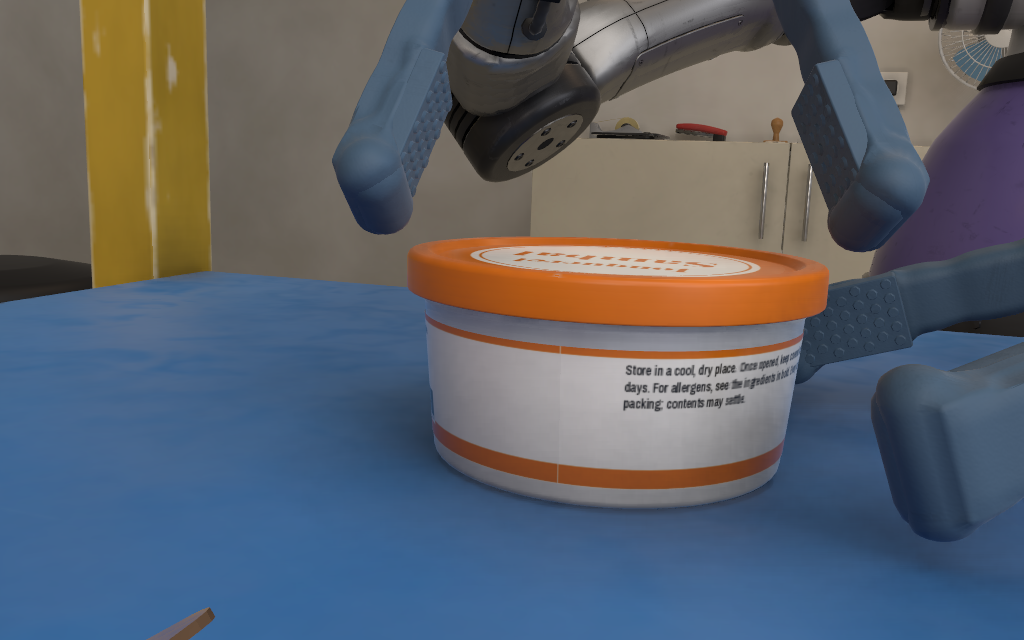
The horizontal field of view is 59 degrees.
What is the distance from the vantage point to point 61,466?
0.197m

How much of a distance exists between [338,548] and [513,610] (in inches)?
1.47

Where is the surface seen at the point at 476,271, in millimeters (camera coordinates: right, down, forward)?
(-7, -10, 178)

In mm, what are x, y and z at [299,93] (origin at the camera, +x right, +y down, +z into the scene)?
(-686, -732, 2895)

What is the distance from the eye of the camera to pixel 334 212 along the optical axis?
9.577ft

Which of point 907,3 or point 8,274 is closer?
point 907,3

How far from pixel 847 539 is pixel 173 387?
192mm

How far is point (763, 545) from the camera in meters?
0.168

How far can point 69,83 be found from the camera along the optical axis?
2.993 meters

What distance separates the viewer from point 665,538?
0.555ft

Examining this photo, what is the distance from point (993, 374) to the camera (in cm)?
15.5

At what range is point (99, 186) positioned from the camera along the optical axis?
502 mm

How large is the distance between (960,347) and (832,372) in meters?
0.093

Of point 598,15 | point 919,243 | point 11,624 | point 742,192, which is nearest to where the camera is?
point 11,624

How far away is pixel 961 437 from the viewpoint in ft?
0.485

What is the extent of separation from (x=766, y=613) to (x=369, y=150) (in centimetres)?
12.3

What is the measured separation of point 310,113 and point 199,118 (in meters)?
2.477

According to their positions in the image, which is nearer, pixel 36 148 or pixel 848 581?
pixel 848 581

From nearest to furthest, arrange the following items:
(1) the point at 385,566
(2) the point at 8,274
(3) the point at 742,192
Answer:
(1) the point at 385,566 → (2) the point at 8,274 → (3) the point at 742,192

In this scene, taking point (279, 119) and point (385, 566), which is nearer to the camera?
point (385, 566)

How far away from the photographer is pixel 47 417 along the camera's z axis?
0.762 feet

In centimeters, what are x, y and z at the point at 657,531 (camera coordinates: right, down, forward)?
(2.8, 4.1, 17.2)

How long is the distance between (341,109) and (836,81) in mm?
2791
